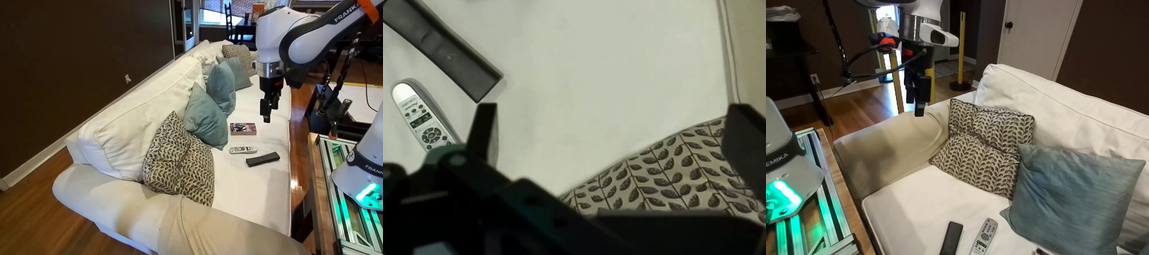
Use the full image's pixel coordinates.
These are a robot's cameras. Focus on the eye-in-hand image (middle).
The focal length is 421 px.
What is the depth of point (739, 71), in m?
0.599
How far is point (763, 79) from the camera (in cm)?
55.0
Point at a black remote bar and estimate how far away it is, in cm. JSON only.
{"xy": [438, 45], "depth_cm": 58.5}
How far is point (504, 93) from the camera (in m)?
0.611
